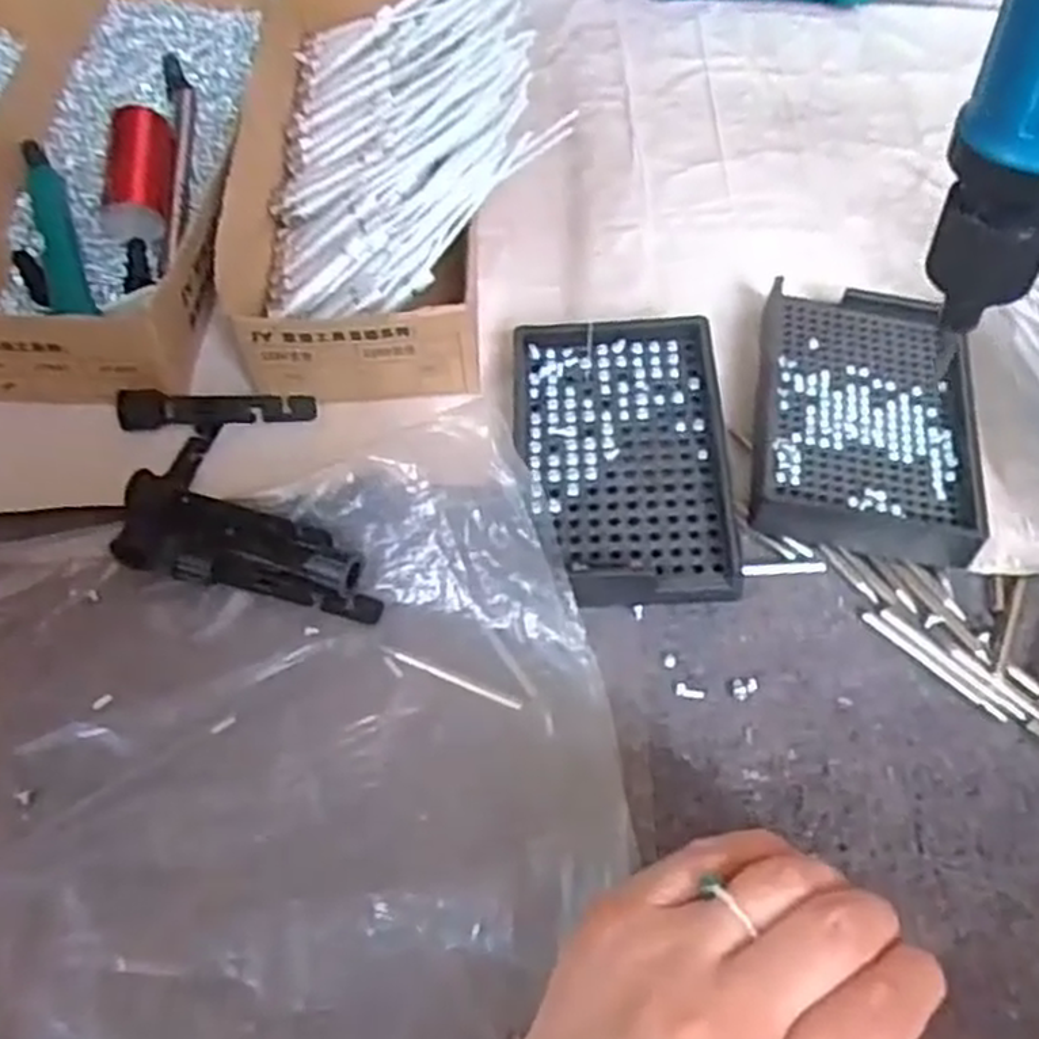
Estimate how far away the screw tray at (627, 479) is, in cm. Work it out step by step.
Edge pixels: (628, 320), (628, 606)
Real size ≈ 12.0 cm
Size in pixels = 606 − 320 = 286 px
Focal length ≈ 960 px
Distance from the camera = focal length × real size / size in pixels = 960 × 12.0 / 286 = 40.3 cm
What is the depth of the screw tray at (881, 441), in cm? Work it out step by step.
Edge pixels: (866, 293), (868, 554)
Real size ≈ 11.4 cm
Size in pixels = √((868 − 866)² + (554 − 293)²) = 261 px
Distance from the camera = focal length × real size / size in pixels = 960 × 11.4 / 261 = 41.9 cm
